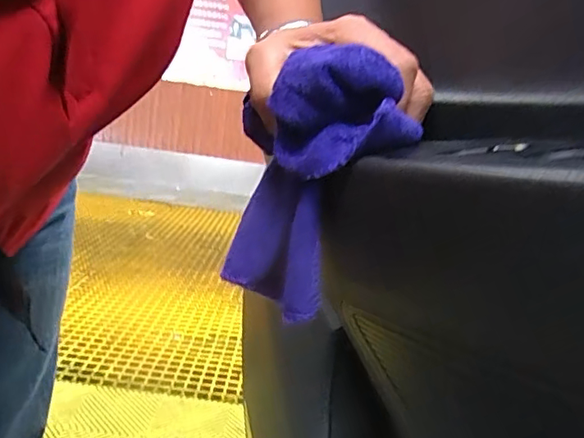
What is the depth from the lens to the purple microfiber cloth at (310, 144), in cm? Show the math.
Opposite edges: (379, 54), (240, 287)
Physical size across the line of sight: about 14.5 cm
Size in the image = sqrt((379 - 240)^2 + (287 - 54)^2) = 271 px
Focal length: about 530 px
Depth = focal length * physical size / size in the image = 530 * 14.5 / 271 = 28.4 cm
